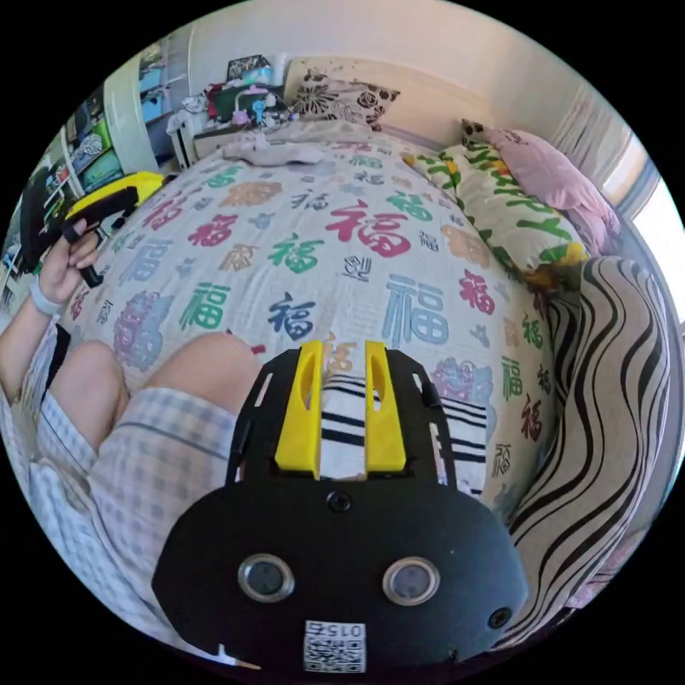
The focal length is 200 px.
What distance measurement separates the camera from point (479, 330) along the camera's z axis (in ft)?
1.22

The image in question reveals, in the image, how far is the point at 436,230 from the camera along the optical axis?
18.37 inches

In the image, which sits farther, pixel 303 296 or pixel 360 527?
pixel 303 296

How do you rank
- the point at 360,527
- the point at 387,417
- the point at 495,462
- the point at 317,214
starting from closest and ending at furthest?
1. the point at 360,527
2. the point at 387,417
3. the point at 495,462
4. the point at 317,214

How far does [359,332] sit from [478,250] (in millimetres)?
488

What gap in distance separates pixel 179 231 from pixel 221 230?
0.447 ft

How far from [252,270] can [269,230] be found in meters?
0.12

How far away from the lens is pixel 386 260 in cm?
38.5

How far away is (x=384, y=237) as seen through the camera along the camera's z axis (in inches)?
16.23

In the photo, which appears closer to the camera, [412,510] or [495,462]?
[412,510]

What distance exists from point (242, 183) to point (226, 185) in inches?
2.26

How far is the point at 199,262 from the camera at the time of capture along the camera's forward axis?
1.094 ft

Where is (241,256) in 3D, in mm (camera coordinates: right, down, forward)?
(-198, -181, 348)

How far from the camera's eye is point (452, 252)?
443 millimetres

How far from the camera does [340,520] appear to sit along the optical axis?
0.04 meters

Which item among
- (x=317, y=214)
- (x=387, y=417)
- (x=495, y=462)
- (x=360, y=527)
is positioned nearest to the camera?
(x=360, y=527)

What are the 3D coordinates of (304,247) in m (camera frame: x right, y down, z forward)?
(-0.073, -0.199, 0.369)

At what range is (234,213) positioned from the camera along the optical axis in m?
0.40

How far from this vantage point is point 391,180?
54.2 centimetres

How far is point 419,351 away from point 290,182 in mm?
596

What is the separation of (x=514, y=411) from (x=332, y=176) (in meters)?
0.82

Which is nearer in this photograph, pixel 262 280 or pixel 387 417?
pixel 387 417

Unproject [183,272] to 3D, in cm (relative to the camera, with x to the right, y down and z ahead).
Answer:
(-32.4, -15.6, 32.2)
